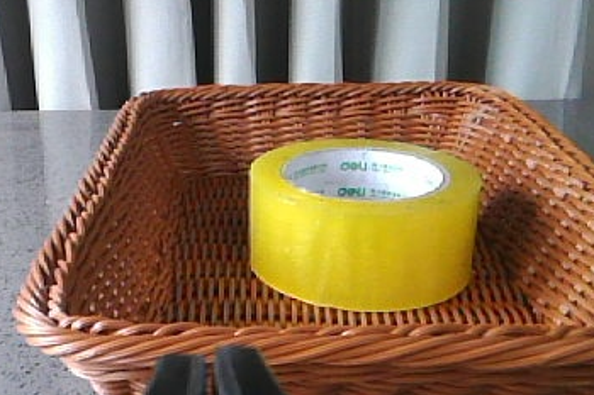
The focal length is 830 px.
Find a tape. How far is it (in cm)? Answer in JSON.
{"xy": [362, 222], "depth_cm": 35.9}
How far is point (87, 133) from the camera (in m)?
0.701
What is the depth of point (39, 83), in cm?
77.7
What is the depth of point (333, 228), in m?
0.365
